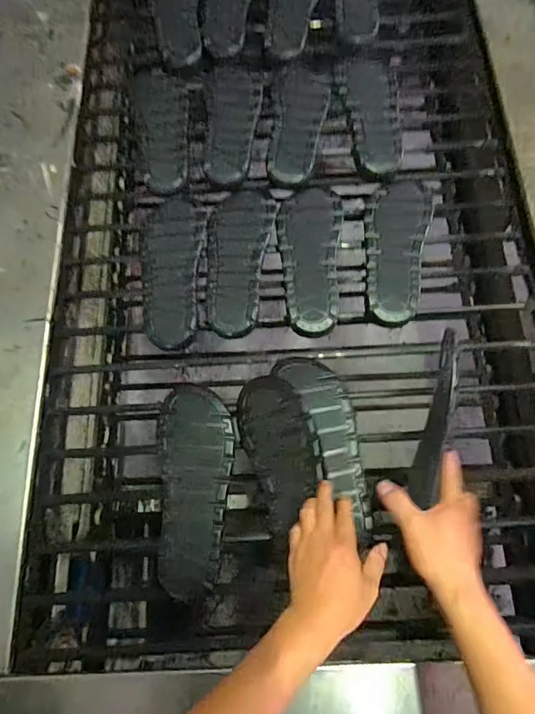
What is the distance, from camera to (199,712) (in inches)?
14.88

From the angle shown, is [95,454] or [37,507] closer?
[37,507]

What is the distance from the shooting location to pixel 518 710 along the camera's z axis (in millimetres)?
346

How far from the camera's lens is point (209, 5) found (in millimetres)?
872

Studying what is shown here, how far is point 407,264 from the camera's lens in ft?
2.249

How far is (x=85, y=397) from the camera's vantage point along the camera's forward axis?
2.881 ft

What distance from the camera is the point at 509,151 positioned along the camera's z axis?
73.7cm

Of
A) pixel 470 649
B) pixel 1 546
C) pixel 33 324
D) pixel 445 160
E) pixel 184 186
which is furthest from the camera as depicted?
pixel 445 160

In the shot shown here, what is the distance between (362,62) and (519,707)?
99.0 centimetres

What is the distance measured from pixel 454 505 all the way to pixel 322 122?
2.217 ft

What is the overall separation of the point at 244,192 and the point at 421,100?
685 millimetres

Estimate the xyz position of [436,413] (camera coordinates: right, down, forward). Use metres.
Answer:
(0.192, 0.064, 0.485)

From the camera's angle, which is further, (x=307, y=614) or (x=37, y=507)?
(x=37, y=507)

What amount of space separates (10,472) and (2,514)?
55 millimetres

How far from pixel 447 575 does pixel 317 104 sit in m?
0.781

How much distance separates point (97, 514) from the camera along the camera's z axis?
0.857 meters

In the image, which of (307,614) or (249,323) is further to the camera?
(249,323)

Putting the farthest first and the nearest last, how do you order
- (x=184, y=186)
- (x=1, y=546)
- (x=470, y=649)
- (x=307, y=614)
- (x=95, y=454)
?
(x=95, y=454), (x=184, y=186), (x=1, y=546), (x=307, y=614), (x=470, y=649)

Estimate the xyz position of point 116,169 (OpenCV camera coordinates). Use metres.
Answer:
(-0.374, -0.466, 1.085)

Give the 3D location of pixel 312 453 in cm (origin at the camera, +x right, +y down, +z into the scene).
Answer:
(6.2, 13.1, 58.2)

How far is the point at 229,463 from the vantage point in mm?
619

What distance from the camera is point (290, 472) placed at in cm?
59.3

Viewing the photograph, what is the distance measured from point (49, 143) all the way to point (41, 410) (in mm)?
478
